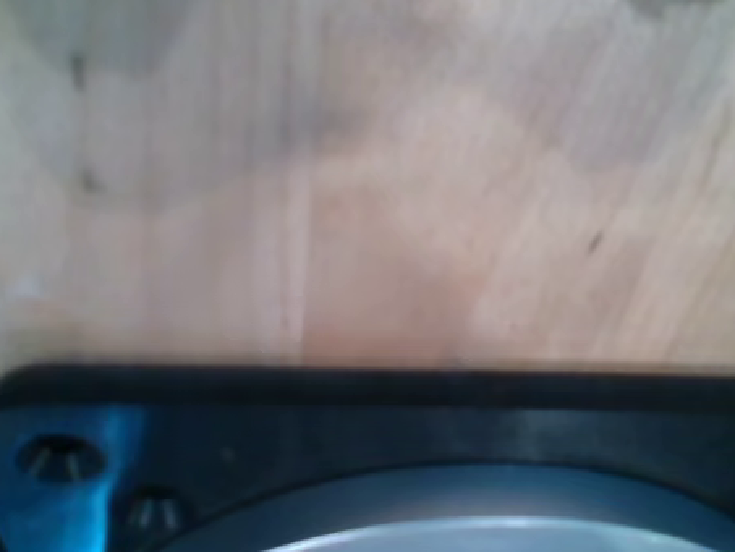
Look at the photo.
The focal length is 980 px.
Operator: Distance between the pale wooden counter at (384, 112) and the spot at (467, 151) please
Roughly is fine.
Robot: 11 millimeters
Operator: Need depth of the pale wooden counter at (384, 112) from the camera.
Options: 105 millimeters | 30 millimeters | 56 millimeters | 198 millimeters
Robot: 105 millimeters
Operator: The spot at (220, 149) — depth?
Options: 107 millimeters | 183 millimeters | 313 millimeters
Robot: 107 millimeters
